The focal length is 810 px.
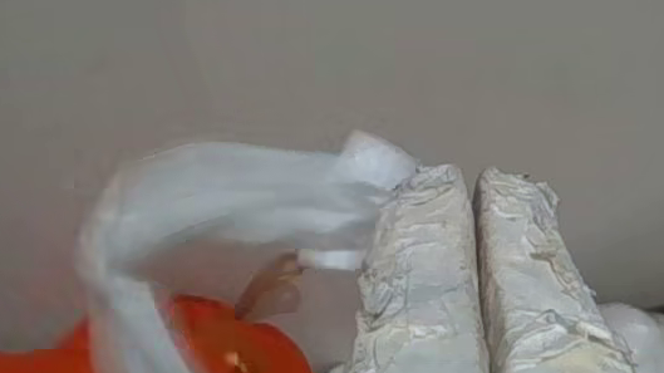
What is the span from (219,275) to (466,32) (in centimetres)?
29.9

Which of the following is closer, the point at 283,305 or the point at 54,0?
the point at 54,0

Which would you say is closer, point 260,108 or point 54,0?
point 54,0

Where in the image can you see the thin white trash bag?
[196,202]

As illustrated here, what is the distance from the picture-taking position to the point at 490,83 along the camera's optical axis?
0.65m

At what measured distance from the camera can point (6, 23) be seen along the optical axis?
1.784 feet

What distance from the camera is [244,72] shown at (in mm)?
599

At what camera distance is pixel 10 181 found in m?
0.62

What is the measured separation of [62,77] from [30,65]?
0.81 inches

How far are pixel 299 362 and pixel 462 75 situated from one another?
10.41 inches

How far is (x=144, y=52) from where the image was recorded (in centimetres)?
57.4

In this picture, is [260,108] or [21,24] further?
[260,108]

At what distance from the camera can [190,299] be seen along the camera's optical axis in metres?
0.66

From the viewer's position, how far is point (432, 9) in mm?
598

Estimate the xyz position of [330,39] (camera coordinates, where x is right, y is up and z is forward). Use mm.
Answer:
(0, 105, 597)

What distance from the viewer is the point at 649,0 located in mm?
627

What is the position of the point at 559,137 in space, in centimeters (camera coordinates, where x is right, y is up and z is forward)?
(19.8, 4.2, 70.0)

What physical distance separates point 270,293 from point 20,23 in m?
0.29
